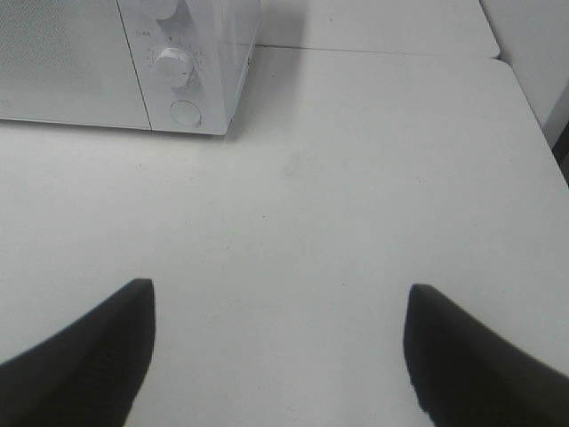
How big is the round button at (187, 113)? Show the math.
Physical span: about 3.3 cm
Edges: (172, 113), (200, 113)
Span in the image = 200 - 172 = 28 px
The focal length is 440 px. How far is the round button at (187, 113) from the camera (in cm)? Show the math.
Depth = focal length * physical span / span in the image = 440 * 3.3 / 28 = 51.9 cm
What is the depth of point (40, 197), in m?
0.48
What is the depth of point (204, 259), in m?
0.42
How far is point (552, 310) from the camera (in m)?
0.39
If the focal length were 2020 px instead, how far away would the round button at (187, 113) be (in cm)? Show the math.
Depth = focal length * physical span / span in the image = 2020 * 3.3 / 28 = 238.1 cm
